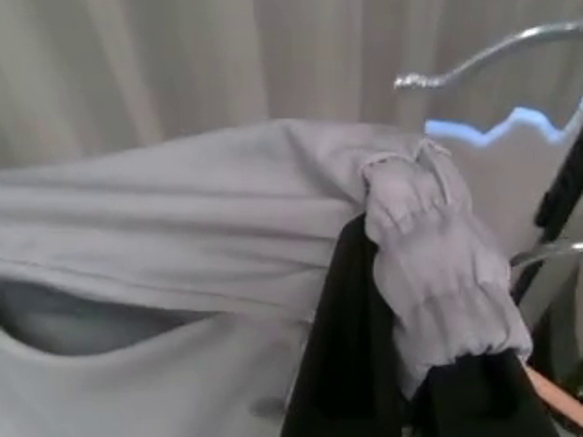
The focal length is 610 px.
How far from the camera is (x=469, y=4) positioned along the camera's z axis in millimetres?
1248

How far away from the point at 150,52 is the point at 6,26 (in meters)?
0.244

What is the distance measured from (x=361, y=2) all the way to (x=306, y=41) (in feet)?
0.475

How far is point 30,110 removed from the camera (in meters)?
1.256

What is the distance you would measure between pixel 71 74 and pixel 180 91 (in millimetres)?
209

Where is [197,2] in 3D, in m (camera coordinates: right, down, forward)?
(-0.169, -0.394, 1.135)

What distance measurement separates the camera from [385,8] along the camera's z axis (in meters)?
1.199

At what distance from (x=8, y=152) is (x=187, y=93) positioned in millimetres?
407

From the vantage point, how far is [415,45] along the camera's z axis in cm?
127.8

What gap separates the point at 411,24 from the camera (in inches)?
48.94

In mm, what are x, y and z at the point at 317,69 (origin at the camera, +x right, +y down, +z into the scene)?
(60, -321, 1318)

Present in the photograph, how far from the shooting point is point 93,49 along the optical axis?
1.171 m

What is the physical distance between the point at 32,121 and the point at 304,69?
57.2 centimetres

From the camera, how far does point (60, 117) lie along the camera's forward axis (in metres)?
1.274

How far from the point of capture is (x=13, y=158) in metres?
1.351

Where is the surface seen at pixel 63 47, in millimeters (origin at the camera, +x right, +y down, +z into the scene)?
(-414, -313, 1150)

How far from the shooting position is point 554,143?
5.158 feet
